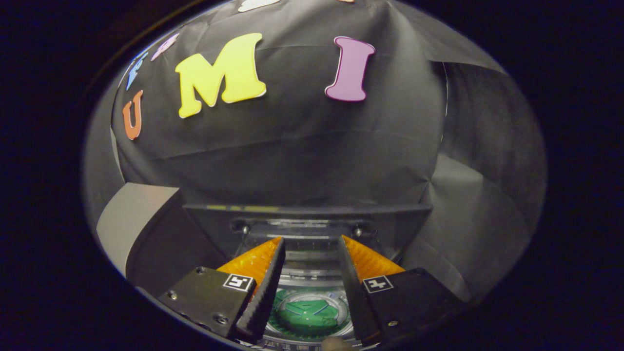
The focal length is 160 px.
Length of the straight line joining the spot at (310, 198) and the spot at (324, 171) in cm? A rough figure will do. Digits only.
18
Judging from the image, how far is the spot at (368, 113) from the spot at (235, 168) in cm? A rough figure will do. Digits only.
56
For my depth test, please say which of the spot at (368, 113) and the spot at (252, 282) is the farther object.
spot at (368, 113)
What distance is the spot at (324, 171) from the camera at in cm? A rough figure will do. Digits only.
65
